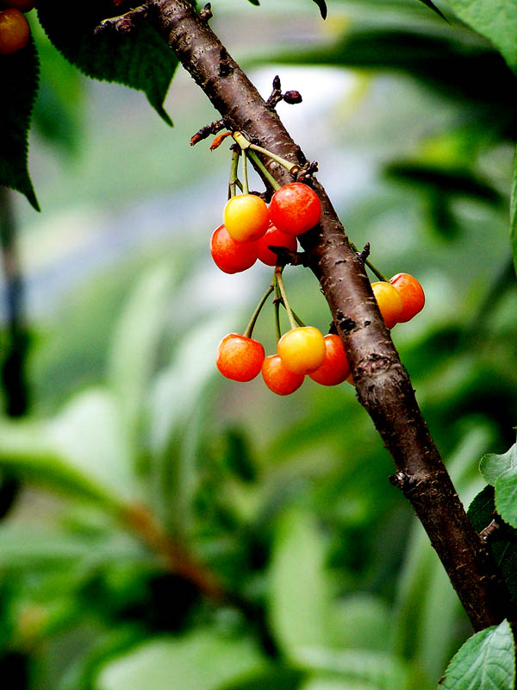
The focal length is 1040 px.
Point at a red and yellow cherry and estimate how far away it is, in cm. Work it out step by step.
Pixel: (295, 209)
Opposite edges: (282, 231), (307, 186)
Size in the image = √((307 - 282)² + (231 - 186)²) = 51 px
Actual size ≈ 1.7 cm
Depth = focal length × actual size / size in the image = 1040 × 1.7 / 51 = 34.7 cm
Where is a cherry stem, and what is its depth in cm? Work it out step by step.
Pixel: (284, 296)
Opposite edges: (277, 266), (294, 328)
Size in the image = √((294 - 277)² + (328 - 266)²) = 64 px
Actual size ≈ 2.3 cm
Depth = focal length × actual size / size in the image = 1040 × 2.3 / 64 = 37.4 cm
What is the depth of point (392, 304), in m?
0.390
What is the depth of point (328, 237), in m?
0.366
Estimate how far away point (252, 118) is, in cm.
37.2
